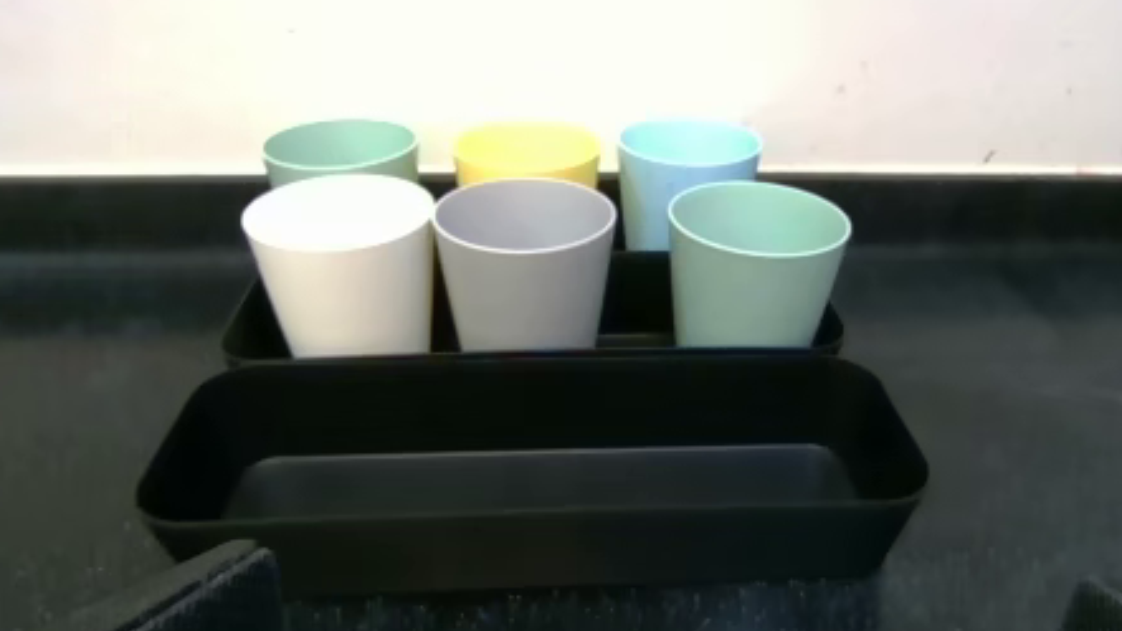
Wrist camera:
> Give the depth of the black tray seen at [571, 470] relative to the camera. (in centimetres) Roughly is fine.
The black tray seen at [571, 470] sits about 33 cm away.
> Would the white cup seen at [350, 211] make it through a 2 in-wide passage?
No
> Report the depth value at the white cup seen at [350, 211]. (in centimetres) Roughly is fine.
36 cm, roughly.
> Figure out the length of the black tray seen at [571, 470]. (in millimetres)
Looks like 258 mm.
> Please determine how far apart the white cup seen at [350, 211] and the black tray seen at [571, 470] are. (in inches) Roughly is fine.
It comes to 6 in.
